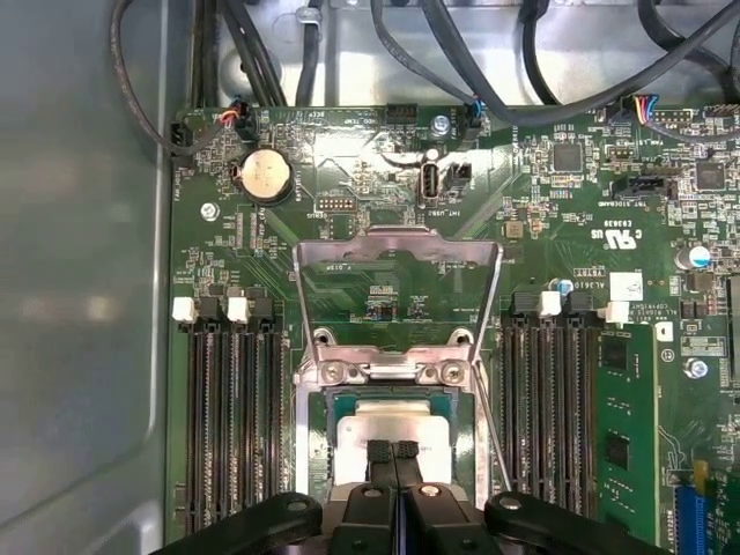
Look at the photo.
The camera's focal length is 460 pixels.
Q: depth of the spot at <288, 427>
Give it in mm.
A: 181
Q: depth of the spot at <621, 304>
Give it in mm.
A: 161
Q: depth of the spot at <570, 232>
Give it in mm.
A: 185
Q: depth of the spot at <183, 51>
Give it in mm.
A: 199
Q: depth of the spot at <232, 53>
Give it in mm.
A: 207
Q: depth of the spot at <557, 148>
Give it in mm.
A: 186
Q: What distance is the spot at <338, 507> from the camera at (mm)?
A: 109
